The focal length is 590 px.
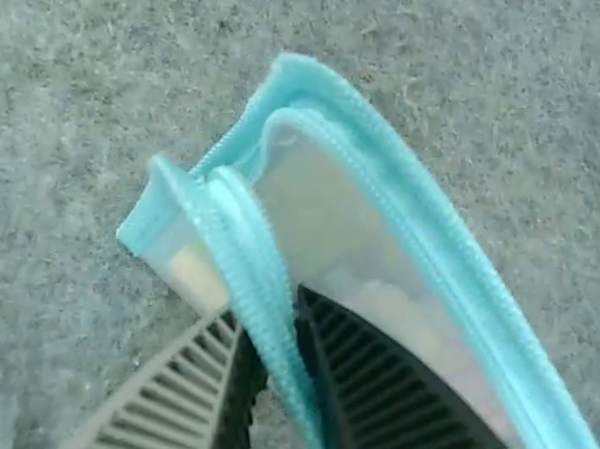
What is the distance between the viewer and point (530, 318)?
22.7 cm

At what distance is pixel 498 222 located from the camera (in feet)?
0.746

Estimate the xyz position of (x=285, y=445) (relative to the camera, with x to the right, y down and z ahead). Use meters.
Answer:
(-0.005, 0.075, 0.197)

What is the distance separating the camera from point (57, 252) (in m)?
0.186

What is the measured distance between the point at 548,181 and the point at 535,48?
0.182 ft

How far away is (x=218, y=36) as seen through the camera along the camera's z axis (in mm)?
207

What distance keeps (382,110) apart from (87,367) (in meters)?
0.134

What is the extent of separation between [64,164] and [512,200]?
16.4 cm

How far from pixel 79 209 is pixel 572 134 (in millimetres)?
193

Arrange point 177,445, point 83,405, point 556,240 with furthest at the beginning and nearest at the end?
1. point 556,240
2. point 83,405
3. point 177,445

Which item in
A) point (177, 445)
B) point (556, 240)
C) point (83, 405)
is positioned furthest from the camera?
point (556, 240)

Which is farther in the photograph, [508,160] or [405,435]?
[508,160]

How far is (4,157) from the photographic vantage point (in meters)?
0.185

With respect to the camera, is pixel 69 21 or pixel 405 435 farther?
pixel 69 21

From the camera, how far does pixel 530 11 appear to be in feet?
0.794

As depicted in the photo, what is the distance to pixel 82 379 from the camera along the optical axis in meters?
0.184

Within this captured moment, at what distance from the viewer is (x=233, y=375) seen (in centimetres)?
10.7

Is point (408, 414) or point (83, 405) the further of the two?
point (83, 405)

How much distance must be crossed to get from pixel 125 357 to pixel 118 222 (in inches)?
1.68

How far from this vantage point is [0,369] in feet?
0.585

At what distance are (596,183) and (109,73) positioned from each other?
0.638 feet

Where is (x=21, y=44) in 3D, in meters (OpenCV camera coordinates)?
(-0.086, -0.056, 0.190)

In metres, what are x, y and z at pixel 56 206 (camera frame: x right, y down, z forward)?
(-0.075, -0.005, 0.187)
